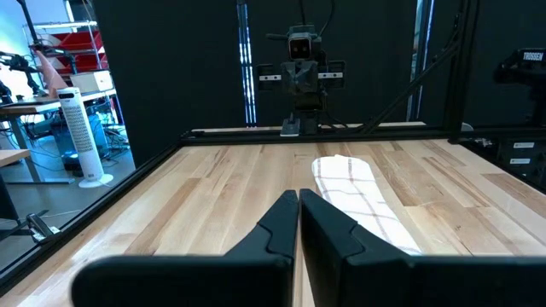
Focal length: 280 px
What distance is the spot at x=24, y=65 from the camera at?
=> Approx. 237.5cm
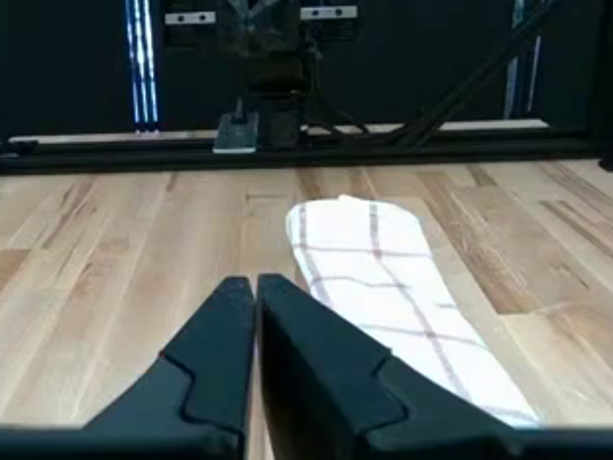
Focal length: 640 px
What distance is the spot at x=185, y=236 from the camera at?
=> Approx. 57.7cm
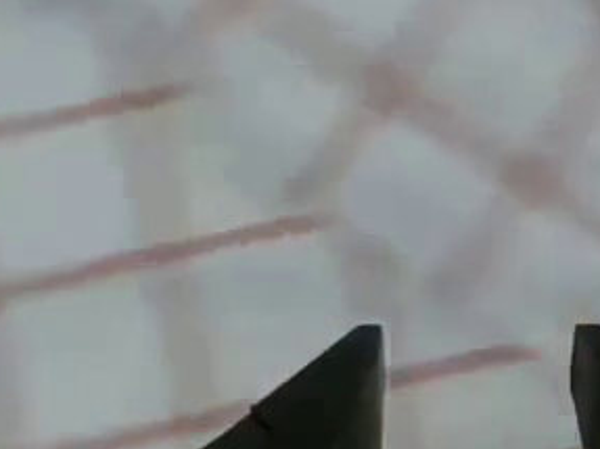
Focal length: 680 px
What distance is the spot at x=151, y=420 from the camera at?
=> Approx. 24.0cm
